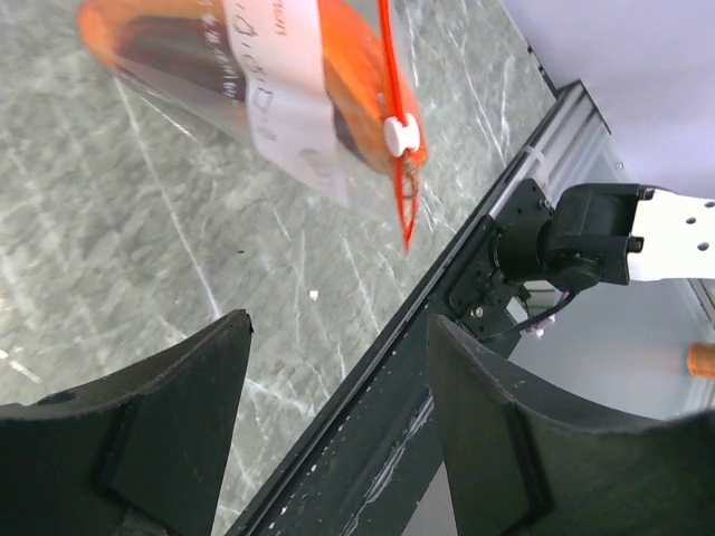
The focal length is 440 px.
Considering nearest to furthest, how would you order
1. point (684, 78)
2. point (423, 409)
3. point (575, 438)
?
1. point (575, 438)
2. point (423, 409)
3. point (684, 78)

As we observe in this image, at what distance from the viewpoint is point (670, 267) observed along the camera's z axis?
33.4 centimetres

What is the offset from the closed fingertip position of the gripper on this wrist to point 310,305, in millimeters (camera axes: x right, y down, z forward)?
(-33, 12, 222)

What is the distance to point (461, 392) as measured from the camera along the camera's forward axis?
4.04 inches

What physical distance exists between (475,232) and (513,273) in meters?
0.058

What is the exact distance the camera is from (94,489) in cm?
6.4

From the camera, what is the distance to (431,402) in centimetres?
42.4

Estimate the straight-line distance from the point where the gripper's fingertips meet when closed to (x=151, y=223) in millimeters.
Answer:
221

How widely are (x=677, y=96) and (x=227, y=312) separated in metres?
0.594

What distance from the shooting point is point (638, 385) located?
624mm

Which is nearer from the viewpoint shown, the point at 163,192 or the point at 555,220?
the point at 163,192

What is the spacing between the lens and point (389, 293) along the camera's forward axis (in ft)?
1.355

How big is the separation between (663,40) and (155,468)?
2.149 feet

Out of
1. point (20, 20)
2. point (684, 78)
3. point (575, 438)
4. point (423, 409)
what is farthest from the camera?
point (684, 78)

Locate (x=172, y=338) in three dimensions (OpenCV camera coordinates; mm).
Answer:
(-132, 49, 314)

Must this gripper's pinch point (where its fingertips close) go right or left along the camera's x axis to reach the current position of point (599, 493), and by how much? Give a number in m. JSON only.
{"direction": "right", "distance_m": 0.035}

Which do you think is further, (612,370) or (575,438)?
(612,370)

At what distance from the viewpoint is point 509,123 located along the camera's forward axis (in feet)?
1.702

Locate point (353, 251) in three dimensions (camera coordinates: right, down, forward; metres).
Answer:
(-0.002, -0.017, 0.396)

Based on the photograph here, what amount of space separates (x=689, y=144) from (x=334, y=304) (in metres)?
0.535

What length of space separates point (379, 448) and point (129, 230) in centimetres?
27.5

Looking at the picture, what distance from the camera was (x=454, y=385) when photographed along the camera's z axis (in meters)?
0.111

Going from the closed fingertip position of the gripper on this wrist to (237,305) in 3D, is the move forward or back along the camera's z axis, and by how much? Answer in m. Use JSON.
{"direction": "forward", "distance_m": 0.190}

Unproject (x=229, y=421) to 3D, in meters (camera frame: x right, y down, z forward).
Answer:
(-0.037, 0.044, 0.128)

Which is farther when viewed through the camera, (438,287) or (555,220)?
(438,287)

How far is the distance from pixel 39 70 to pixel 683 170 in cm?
73.5

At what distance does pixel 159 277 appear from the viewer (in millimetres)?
312
